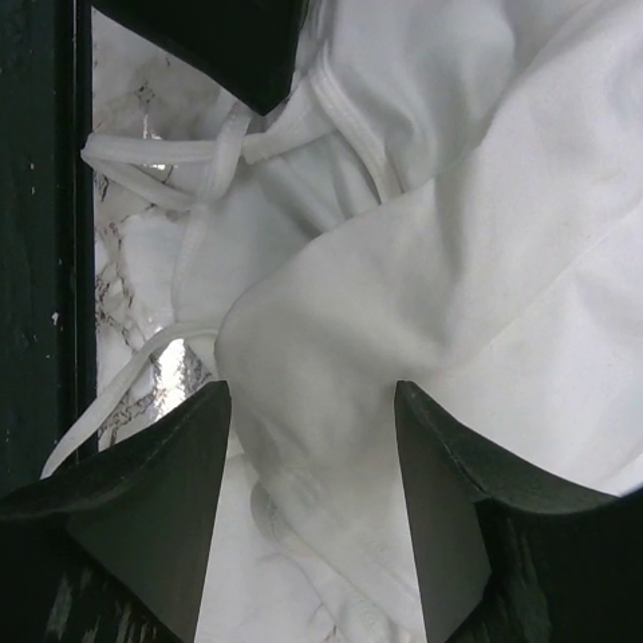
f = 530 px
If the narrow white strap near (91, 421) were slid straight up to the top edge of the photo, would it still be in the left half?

yes

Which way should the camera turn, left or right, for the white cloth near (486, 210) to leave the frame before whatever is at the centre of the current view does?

left

